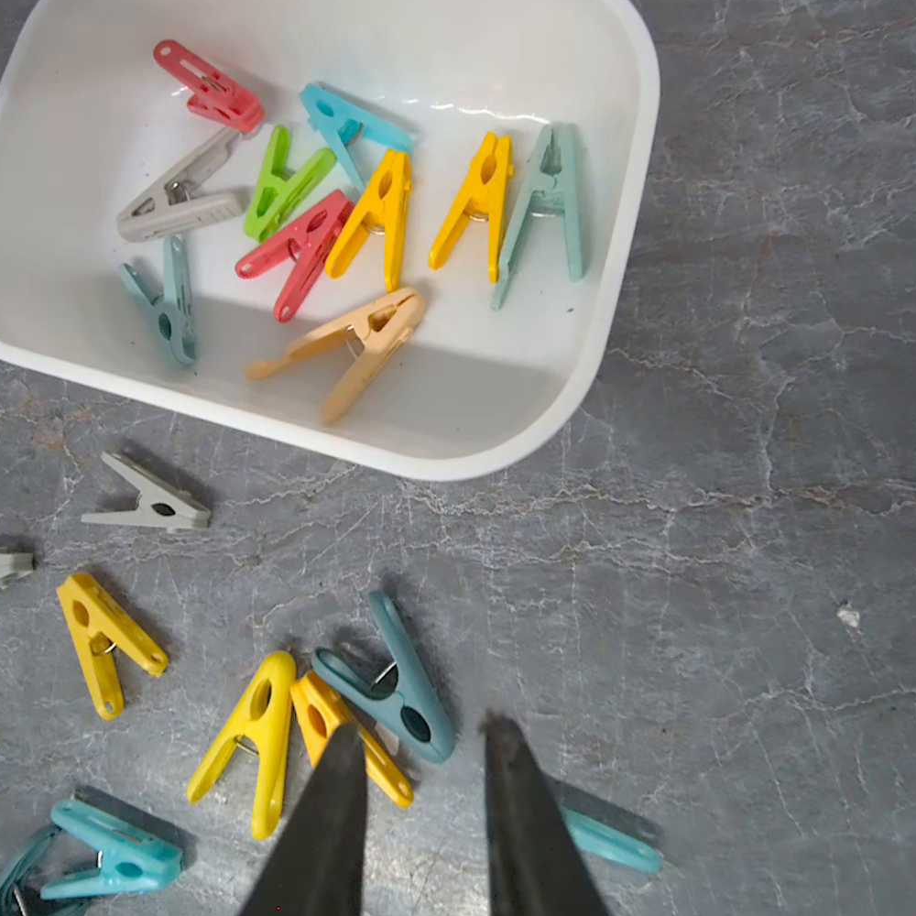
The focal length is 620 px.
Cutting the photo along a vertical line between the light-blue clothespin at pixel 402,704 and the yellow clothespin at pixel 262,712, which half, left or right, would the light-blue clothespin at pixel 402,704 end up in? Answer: right
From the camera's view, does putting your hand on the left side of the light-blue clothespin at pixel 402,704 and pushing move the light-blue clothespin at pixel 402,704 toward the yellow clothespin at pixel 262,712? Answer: no
